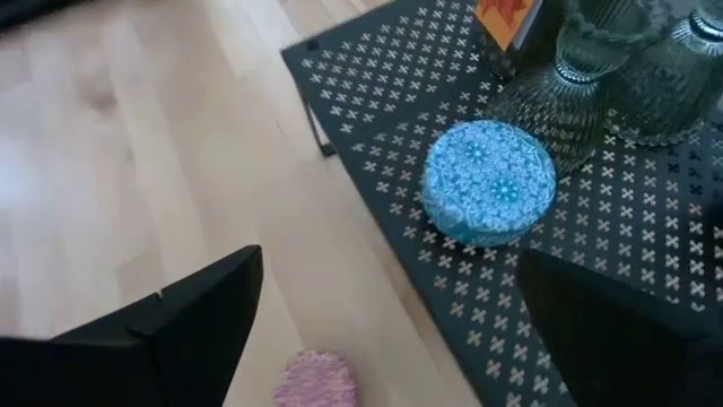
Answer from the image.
[request] The blue patterned round holder @ (488, 181) doesn't move. Which way, right or left, does the purple-speckled holder @ (318, 384) need to travel in the image to reach it?
[reply] right
[request] Is the purple-speckled holder @ (318, 384) located up or down from the blue patterned round holder @ (488, 181), as seen in the picture?
[reply] down
[request] Do you think the blue patterned round holder @ (488, 181) is narrow enough for the gripper fingers if they open to 3 cm?
[reply] no
[request] Tell me whether the purple-speckled holder @ (318, 384) has to head closer to the camera or farther from the camera to reach the blue patterned round holder @ (488, 181).
[reply] closer
